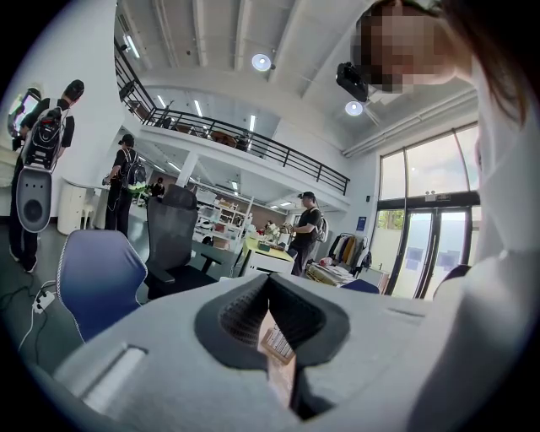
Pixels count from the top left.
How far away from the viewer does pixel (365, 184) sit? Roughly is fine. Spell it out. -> Twelve feet
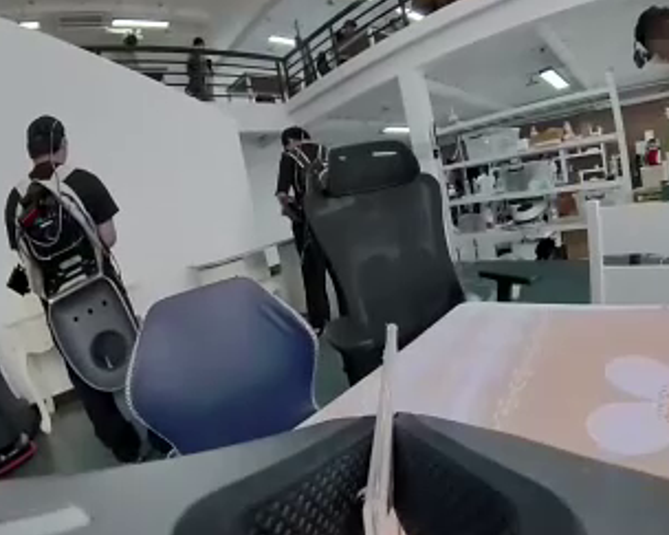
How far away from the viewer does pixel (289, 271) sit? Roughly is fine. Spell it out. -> Eleven feet
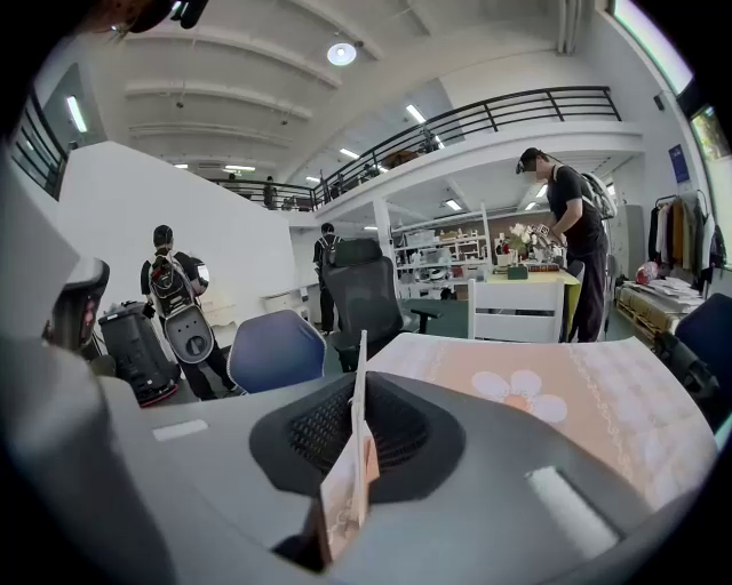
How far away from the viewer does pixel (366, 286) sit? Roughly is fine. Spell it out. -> Four feet
